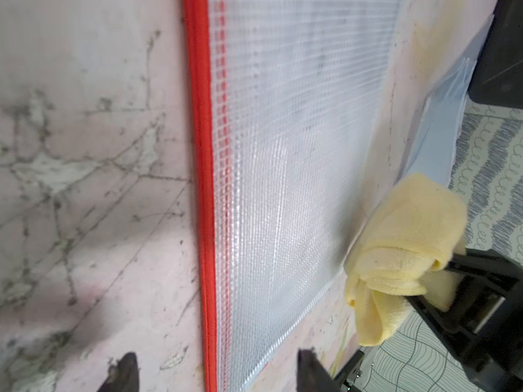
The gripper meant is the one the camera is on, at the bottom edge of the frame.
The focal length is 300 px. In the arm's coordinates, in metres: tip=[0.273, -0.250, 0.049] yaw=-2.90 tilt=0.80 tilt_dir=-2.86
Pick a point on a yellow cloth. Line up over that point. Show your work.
Yellow cloth: at (404, 239)
Where the gripper would land: (159, 315)
Gap right in the image ≈ 0.152 m
Gap up in the image ≈ -0.016 m, ignoring height (the point only appears above the landing spot because of the viewpoint)
Image right, in the arm's axes = (cos(yaw), sin(yaw)) = (cos(-2.90), sin(-2.90)) = (-0.971, -0.239)
Image up, in the arm's axes = (-sin(yaw), cos(yaw)) = (0.239, -0.971)
Move = gap right × image right + gap up × image up = 0.152 × (-0.971, -0.239) + (-0.016) × (0.239, -0.971) = (-0.151, -0.021) m
Goal = tip + move = (0.273, -0.250) + (-0.151, -0.021) = (0.122, -0.271) m
Distance to move = √((-0.151)² + (-0.021)²) = 0.152 m
Lined up before moving (within 0.02 m)? 0.152 ≥ 0.02, so no
